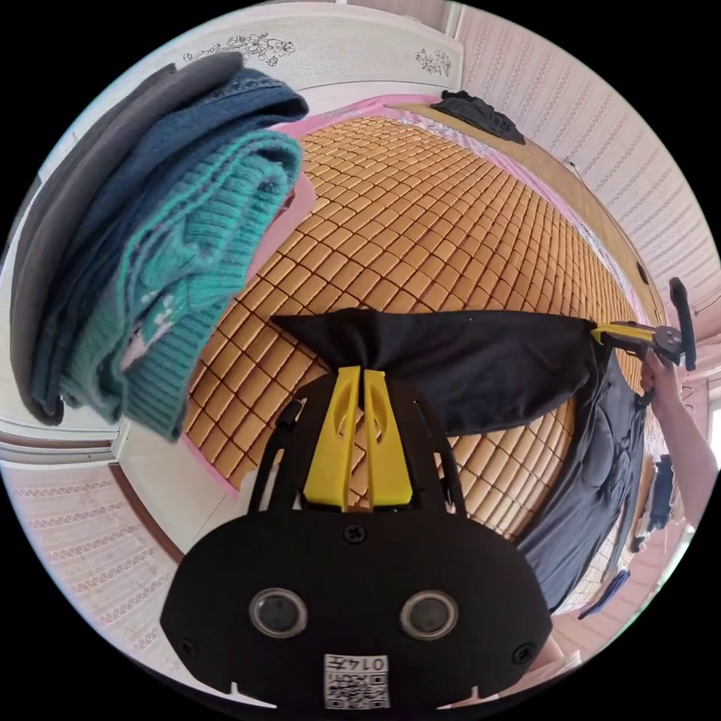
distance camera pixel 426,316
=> 25.1 centimeters.
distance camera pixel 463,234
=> 29.6 centimeters.
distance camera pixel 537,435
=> 23.5 centimeters.
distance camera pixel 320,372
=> 23.8 centimeters.
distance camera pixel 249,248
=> 12.6 centimeters.
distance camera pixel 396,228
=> 28.8 centimeters.
